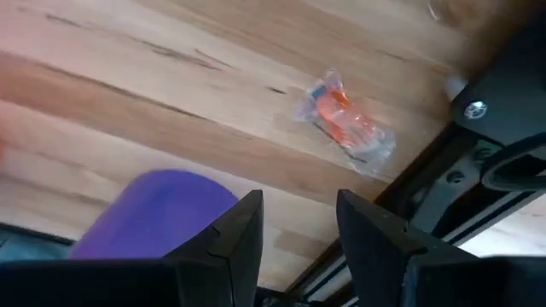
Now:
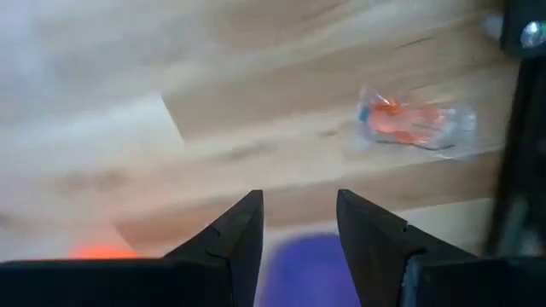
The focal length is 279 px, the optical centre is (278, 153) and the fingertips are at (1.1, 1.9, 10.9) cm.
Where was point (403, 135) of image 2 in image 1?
[337, 130]
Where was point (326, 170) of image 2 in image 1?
[252, 123]
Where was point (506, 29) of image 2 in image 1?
[461, 95]
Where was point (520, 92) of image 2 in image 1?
[429, 151]
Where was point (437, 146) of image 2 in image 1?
[355, 155]
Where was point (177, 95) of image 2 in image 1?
out of view
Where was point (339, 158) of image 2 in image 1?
[270, 118]
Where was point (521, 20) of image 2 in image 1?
[475, 96]
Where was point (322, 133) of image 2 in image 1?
[268, 86]
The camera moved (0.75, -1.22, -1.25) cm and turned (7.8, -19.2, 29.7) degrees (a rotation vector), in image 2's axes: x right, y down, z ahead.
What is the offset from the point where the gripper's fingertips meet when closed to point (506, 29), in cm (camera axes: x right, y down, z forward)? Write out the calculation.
In image 1: (461, 95)
Lens distortion: small
With the camera's turn undone = (461, 95) rotated by (-7.8, 19.2, -29.7) degrees = (553, -11)
Parallax in x = 553 - 506 = 47 px
Pixels from centre = 553 - 278 = 275 px
Depth = (focal length · move right - pixels from centre · move ahead) / parallax = (279 · 0.75 - 275 · (-1.25)) / 47 = (209.25 - (-343.75)) / 47 = 553 / 47 = 11.8 cm
Right of the camera ≈ 9.8 cm
Down from the camera ≈ -5.4 cm
From the fingertips = (right, down, depth) - fingertips = (9.8, -5.4, 11.8) - (1.1, 1.9, 10.9) = (8.7, -7.3, 0.9) cm
If I closed now, would that point be between the fingertips? no
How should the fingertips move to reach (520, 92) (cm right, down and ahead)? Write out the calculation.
In image 1: (429, 151)
Lens distortion: small
With the camera's turn undone = (429, 151) rotated by (-7.8, 19.2, -29.7) degrees = (556, 69)
Parallax in x = 556 - 520 = 36 px
Pixels from centre = 556 - 278 = 278 px
Depth = (focal length · move right - pixels from centre · move ahead) / parallax = (279 · 0.75 - 278 · (-1.25)) / 36 = (209.25 - (-347.5)) / 36 = 556.75 / 36 = 15.5 cm
Right of the camera ≈ 13.7 cm
Down from the camera ≈ -3.5 cm
From the fingertips = (right, down, depth) - fingertips = (13.7, -3.5, 15.5) - (1.1, 1.9, 10.9) = (12.6, -5.4, 4.6) cm
If I closed now, would that point be between the fingertips? no
